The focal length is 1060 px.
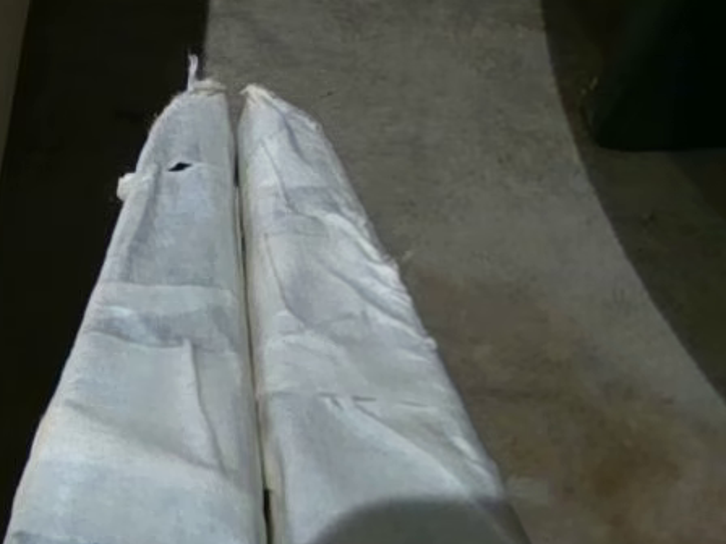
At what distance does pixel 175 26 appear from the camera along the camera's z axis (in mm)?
811

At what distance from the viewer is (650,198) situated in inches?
33.25

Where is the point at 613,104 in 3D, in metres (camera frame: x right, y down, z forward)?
(0.174, -0.122, 0.800)

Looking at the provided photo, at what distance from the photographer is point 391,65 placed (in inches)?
33.05

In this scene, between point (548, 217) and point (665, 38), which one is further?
point (548, 217)

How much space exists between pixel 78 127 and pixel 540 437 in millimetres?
393

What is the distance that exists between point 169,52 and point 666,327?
0.414 m

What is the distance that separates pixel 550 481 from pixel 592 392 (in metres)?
0.071

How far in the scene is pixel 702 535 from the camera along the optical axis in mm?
762

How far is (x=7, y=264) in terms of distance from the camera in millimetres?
711

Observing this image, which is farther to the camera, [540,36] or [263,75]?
[540,36]

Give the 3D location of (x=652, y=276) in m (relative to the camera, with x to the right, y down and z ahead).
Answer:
(0.201, 0.001, 0.822)

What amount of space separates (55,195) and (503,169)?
0.337 m

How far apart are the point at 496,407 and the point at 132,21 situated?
15.57 inches

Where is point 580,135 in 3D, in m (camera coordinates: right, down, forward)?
(0.161, -0.106, 0.852)

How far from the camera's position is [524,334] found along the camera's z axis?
784 millimetres

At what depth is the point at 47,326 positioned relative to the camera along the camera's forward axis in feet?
2.318

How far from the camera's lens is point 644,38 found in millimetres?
741

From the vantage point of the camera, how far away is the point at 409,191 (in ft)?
2.638

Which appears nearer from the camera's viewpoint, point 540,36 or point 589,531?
point 589,531

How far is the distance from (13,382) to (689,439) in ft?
1.508
